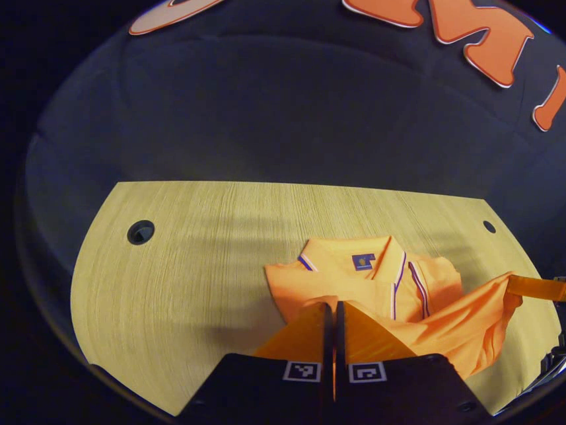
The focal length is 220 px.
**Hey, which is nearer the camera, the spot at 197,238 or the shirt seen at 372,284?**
the shirt seen at 372,284

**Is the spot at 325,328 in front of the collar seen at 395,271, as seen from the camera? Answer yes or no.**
yes

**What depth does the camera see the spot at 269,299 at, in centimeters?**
26.8 centimetres

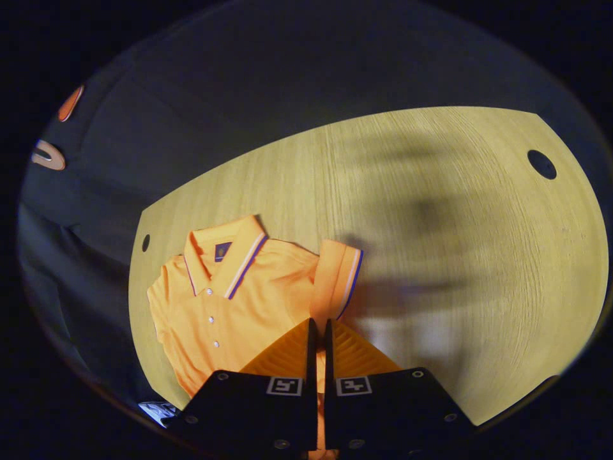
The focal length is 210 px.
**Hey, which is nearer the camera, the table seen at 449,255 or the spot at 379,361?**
the spot at 379,361

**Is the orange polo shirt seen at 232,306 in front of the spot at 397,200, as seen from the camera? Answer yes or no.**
no

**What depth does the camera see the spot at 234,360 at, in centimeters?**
20.2 centimetres

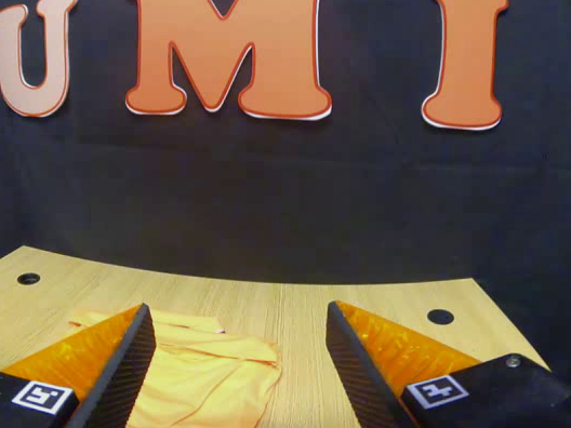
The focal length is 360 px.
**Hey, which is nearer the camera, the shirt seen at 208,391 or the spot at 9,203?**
the shirt seen at 208,391

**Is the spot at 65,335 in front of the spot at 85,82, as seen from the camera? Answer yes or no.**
yes

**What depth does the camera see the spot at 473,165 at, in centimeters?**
56.0 centimetres

